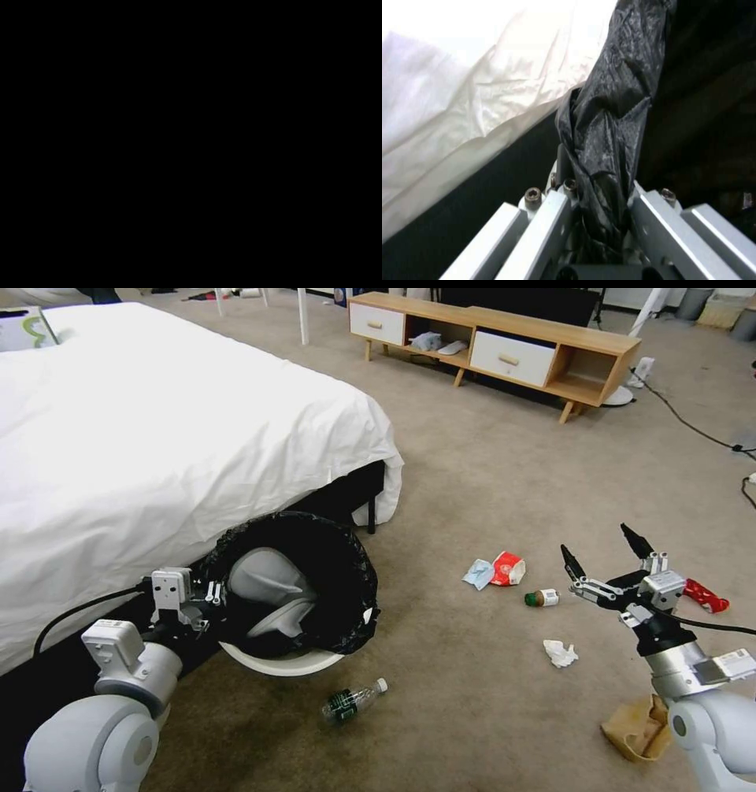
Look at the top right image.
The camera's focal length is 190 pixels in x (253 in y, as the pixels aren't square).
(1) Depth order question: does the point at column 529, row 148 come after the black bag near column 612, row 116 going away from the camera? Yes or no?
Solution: yes
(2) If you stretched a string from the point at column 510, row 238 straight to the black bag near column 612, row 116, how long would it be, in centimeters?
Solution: They're about 6.5 cm apart.
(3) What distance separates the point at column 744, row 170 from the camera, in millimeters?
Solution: Close to 181 mm.
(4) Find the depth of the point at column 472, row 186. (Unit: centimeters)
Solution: Approximately 33.9 cm.
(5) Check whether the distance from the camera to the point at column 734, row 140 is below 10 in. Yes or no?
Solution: yes
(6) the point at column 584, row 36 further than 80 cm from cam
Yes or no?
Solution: no
